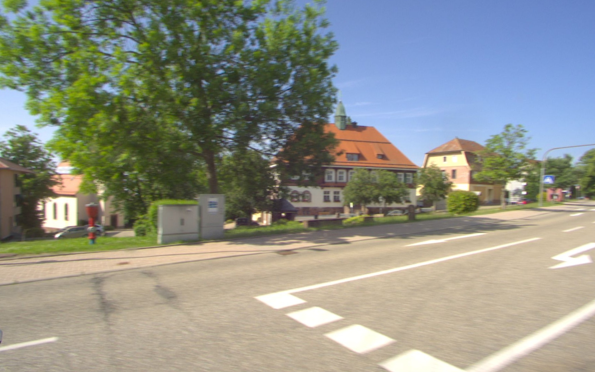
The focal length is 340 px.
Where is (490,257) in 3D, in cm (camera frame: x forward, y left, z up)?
(756, -438, -156)

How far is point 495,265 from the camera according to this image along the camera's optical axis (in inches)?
267

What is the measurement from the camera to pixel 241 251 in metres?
8.71

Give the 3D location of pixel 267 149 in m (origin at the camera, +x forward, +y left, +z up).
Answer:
(14.21, 1.24, 1.45)

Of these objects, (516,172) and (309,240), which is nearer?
(309,240)

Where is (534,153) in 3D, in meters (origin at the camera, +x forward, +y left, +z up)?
(25.82, -18.16, 2.41)

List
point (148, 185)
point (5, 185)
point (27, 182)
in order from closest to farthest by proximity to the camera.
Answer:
point (148, 185) → point (5, 185) → point (27, 182)

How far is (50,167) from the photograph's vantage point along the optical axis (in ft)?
232

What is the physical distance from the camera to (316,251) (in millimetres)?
8983

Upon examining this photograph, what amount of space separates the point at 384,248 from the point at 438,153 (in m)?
69.4

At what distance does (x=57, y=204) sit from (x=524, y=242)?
305ft

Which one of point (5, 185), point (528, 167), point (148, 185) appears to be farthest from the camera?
point (5, 185)

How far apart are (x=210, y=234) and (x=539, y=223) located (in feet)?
51.9

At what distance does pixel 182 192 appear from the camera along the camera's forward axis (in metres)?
23.7

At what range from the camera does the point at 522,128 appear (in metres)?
25.7

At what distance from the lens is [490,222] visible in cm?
1739

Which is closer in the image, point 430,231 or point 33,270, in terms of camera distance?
point 33,270

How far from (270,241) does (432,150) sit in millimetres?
71452

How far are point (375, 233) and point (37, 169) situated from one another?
74.6 m

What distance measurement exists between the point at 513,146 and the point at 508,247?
20.4m

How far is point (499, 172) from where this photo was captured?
26052 mm

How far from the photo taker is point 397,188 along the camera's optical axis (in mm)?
53684
